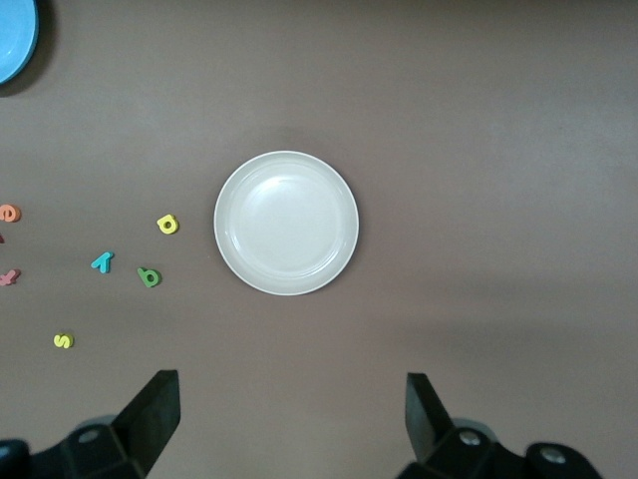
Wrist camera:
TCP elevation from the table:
39.3 cm.
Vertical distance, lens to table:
54.7 cm.
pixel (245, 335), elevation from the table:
0.0 cm.
